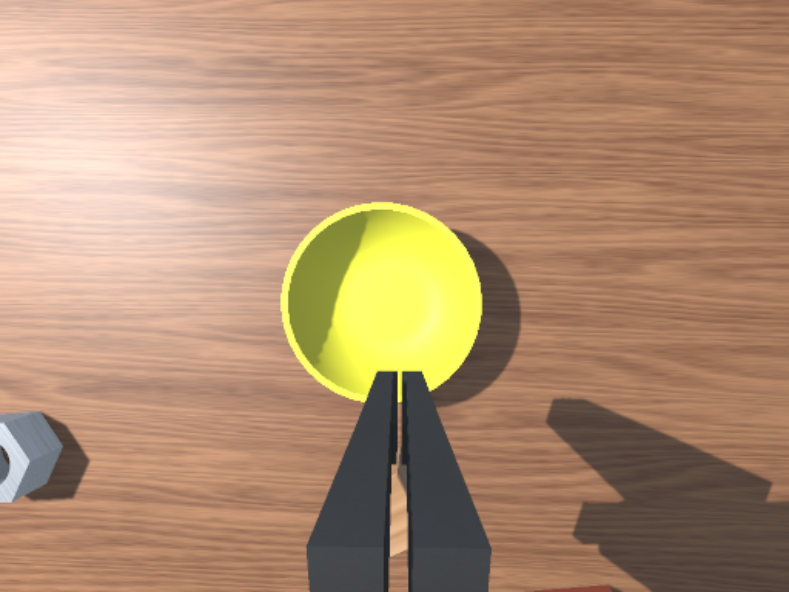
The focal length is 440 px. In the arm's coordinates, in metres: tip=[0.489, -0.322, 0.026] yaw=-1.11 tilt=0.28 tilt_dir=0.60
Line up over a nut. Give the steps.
Nut: at (25, 454)
Where the gripper would land: (406, 351)
Offset right in the image ≈ -0.183 m
Offset up in the image ≈ -0.049 m
Image right, in the arm's axes = (cos(yaw), sin(yaw)) = (cos(-1.11), sin(-1.11)) = (0.445, -0.896)
Image up, in the arm's axes = (-sin(yaw), cos(yaw)) = (0.896, 0.445)
Move = offset right × image right + offset up × image up = -0.183 × (0.445, -0.896) + (-0.049) × (0.896, 0.445) = (-0.125, 0.142) m
New position = tip + move = (0.489, -0.322) + (-0.125, 0.142) = (0.364, -0.180) m
Distance to move = √((-0.125)² + 0.142²) = 0.189 m
Already lined up (within 0.02 m)? 0.189 ≥ 0.02, so no
